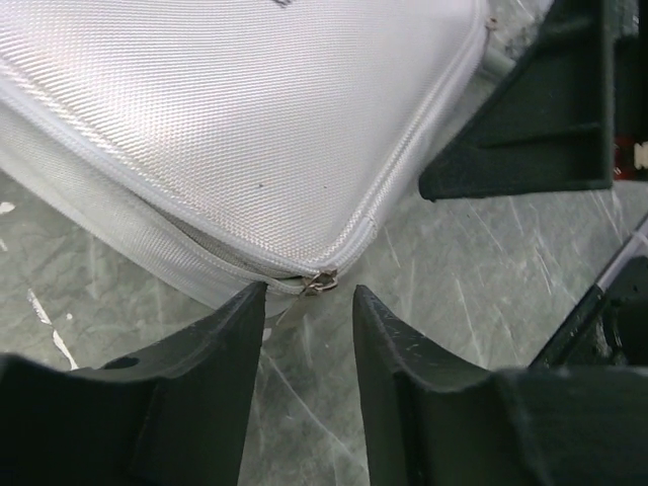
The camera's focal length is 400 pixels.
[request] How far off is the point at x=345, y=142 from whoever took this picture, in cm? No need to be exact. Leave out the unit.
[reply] 17
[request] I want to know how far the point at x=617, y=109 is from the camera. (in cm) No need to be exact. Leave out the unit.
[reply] 16
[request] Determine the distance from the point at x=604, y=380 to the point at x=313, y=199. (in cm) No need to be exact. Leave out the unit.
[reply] 13
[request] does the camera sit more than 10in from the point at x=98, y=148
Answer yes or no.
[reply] no
